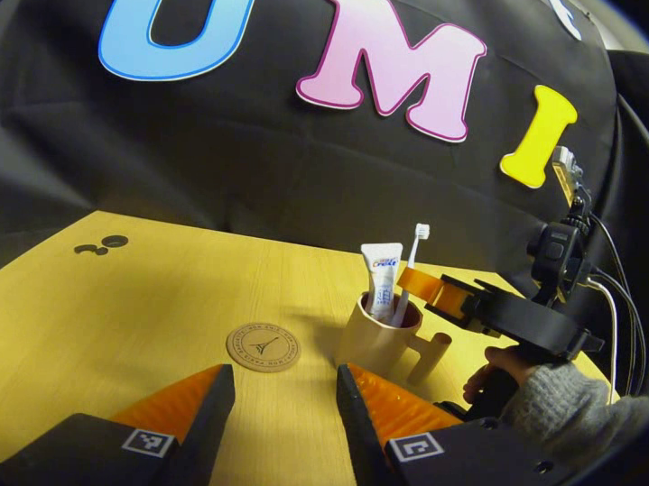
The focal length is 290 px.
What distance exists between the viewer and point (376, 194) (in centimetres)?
57.5

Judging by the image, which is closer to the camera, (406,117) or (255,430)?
(255,430)

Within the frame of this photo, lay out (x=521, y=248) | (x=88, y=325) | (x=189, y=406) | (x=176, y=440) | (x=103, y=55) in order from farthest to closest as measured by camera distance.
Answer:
(x=521, y=248) → (x=103, y=55) → (x=88, y=325) → (x=189, y=406) → (x=176, y=440)

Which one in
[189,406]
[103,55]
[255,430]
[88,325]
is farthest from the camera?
[103,55]

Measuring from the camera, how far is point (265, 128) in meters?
0.472

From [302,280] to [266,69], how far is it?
1.401ft

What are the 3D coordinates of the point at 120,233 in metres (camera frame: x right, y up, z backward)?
(-0.408, 0.023, -0.477)

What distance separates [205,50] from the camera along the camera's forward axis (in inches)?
13.98

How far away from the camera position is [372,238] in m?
0.644

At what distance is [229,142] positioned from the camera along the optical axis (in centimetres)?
48.1

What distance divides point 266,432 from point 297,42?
0.612 m

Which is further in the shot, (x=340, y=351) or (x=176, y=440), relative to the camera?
(x=340, y=351)

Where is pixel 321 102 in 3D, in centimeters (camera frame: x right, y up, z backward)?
(0.1, 27.8, -45.0)

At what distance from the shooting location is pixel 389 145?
0.514 meters

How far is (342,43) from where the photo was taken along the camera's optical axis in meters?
0.389

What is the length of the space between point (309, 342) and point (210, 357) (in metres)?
0.128

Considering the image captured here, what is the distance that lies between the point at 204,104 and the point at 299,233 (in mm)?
355

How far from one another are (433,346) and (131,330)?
0.340 m

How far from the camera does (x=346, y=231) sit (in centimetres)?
62.3

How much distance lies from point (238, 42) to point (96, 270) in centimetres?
49.0

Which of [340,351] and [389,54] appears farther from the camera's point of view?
[389,54]

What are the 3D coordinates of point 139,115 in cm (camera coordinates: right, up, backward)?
(-33.9, 27.5, -41.0)

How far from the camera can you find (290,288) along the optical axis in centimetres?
46.5
